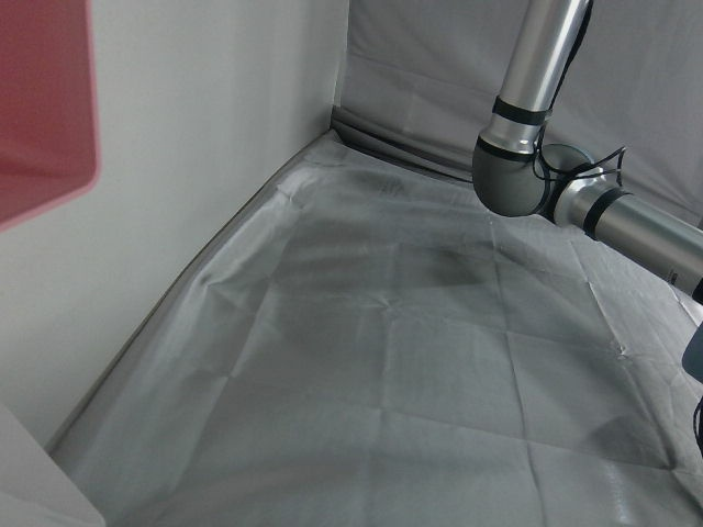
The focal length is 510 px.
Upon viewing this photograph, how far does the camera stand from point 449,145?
127.5cm

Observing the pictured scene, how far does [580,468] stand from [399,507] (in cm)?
23.3

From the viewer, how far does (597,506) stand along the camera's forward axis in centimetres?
54.4

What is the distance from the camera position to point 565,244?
1.071 m

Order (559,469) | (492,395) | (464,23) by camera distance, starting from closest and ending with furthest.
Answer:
(559,469)
(492,395)
(464,23)

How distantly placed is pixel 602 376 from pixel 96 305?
26.16 inches

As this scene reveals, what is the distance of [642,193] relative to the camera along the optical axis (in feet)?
3.917

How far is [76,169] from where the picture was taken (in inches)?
10.90

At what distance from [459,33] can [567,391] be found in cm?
81.7

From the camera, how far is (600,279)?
97.0 centimetres

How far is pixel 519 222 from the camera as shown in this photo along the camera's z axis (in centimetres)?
111.8

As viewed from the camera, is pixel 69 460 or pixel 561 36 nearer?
pixel 69 460

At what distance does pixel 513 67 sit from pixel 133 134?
0.522m

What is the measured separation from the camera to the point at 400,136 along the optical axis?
1.285 metres

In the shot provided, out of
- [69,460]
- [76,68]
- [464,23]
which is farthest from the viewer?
[464,23]

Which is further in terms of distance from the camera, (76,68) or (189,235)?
(189,235)

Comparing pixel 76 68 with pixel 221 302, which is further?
pixel 221 302

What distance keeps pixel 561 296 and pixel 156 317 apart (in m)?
0.663

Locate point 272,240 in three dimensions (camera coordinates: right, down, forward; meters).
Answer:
(-0.132, -0.037, 0.831)

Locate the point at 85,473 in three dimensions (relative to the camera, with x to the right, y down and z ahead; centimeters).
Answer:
(-24.4, 19.2, 46.0)

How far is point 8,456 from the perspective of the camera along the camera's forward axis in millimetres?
287

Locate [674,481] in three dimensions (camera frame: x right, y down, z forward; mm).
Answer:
(380, 258, 596)

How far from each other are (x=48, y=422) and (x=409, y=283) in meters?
0.530
